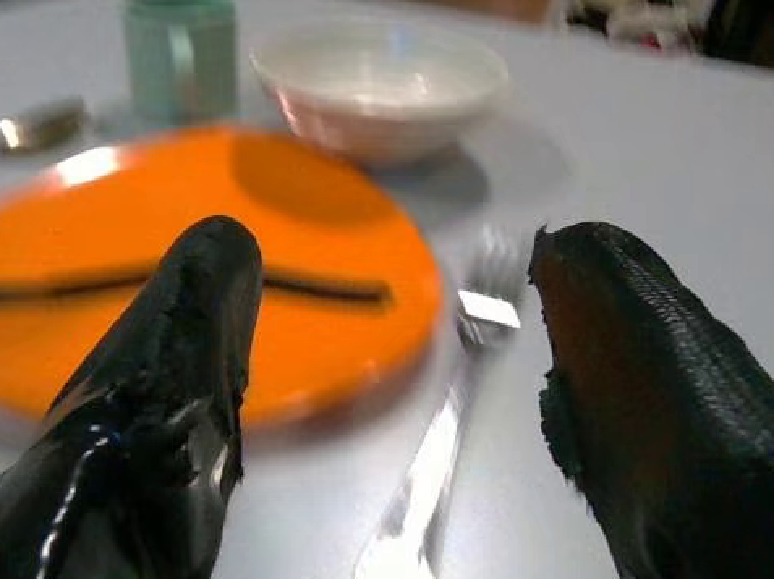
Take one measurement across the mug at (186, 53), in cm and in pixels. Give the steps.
True size ~ 7.5 cm
Edge pixels: (127, 53), (235, 53)
Size in pixels = 235 - 127 = 108 px
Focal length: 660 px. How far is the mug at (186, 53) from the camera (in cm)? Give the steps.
Depth = focal length * true size / size in pixels = 660 * 7.5 / 108 = 45.8 cm
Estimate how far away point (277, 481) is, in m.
0.238
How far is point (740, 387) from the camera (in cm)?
6.1
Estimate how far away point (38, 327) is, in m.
0.284
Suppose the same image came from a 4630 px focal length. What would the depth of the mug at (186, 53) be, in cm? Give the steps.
Depth = focal length * true size / size in pixels = 4630 * 7.5 / 108 = 321.5 cm
